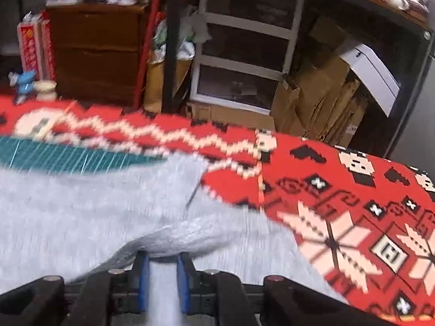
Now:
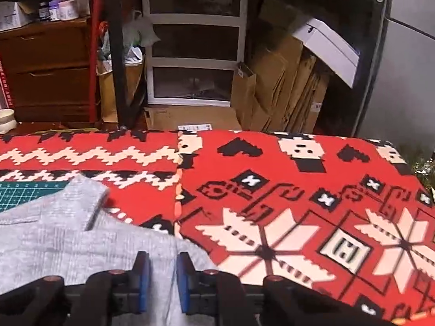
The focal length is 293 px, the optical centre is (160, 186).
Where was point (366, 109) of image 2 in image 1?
[398, 139]
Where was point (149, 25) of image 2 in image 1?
[203, 23]
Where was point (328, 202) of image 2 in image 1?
[377, 212]
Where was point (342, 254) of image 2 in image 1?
[387, 256]
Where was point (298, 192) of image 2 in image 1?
[355, 200]
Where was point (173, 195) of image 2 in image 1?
[256, 184]
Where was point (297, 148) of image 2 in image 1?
[353, 163]
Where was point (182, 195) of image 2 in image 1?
[263, 185]
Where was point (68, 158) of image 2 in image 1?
[154, 135]
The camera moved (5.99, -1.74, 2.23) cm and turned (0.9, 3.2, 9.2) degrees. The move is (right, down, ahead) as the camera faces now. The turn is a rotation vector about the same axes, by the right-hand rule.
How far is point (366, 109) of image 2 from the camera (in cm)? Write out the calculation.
Match in image 1: (398, 139)
Lens distortion: too large to triangulate
Estimated depth ≈ 90.0 cm
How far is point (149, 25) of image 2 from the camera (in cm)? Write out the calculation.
Match in image 1: (203, 23)
Lens distortion: too large to triangulate
Estimated depth ≈ 113.2 cm
